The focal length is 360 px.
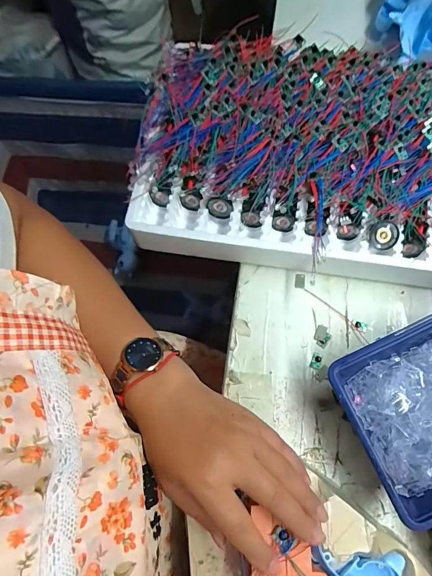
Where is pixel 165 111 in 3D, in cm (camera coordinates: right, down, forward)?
(-4.6, -17.5, 42.0)

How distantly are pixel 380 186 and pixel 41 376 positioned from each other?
1.124ft

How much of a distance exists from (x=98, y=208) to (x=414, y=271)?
3.611 ft

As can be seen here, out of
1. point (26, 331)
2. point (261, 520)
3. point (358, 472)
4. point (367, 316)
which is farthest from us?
point (367, 316)

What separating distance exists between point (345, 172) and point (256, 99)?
0.393ft

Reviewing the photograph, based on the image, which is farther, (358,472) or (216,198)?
(216,198)

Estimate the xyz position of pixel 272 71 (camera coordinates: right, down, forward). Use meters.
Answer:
(0.064, -0.215, 0.411)

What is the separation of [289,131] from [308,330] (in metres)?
0.20

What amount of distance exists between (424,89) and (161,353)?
1.222ft

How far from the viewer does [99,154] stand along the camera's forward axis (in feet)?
3.70

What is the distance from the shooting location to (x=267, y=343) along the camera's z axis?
35.8 centimetres

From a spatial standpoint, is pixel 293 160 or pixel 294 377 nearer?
pixel 294 377

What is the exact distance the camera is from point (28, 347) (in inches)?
7.97

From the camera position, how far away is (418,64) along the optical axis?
0.39 m

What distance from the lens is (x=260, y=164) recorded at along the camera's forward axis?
1.240 feet

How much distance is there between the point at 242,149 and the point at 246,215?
6.4cm

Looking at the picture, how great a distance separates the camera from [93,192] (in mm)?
1248

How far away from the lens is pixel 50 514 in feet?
0.58

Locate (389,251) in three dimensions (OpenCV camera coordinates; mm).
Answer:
(175, -30, 352)

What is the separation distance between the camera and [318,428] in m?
0.32

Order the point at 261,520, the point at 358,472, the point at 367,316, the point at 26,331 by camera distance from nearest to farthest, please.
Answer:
the point at 26,331 < the point at 261,520 < the point at 358,472 < the point at 367,316

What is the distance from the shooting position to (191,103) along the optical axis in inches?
16.15

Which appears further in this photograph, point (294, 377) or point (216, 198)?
point (216, 198)
